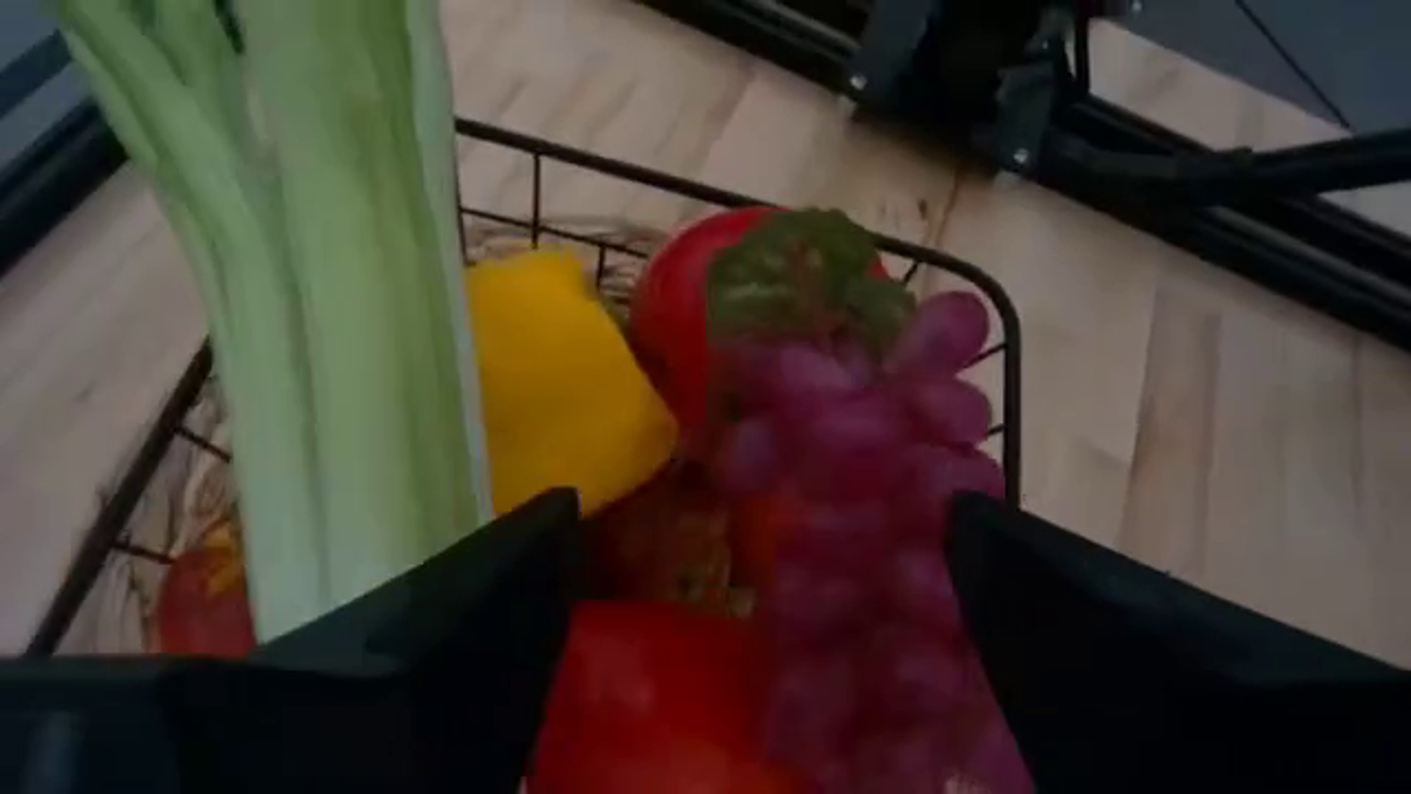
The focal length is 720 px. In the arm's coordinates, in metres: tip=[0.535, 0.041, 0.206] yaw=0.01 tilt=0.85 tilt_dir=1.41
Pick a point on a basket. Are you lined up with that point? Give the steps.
Basket: at (173, 492)
Where the gripper would land if lowered straight down: (717, 598)
Offset right in the image ≈ -0.184 m
Offset up in the image ≈ 0.062 m
Image right, in the arm's axes = (cos(yaw), sin(yaw)) = (cos(0.01), sin(0.01)) = (1.000, 0.010)
Image up, in the arm's axes = (-sin(yaw), cos(yaw)) = (-0.010, 1.000)
Move = offset right × image right + offset up × image up = -0.184 × (1.000, 0.010) + 0.062 × (-0.010, 1.000) = (-0.185, 0.060) m
Target = tip + move = (0.535, 0.041) + (-0.185, 0.060) = (0.350, 0.101) m
Length of the move = √((-0.185)² + 0.060²) = 0.194 m
Lined up (within 0.02 m)? 0.194 ≥ 0.02, so no
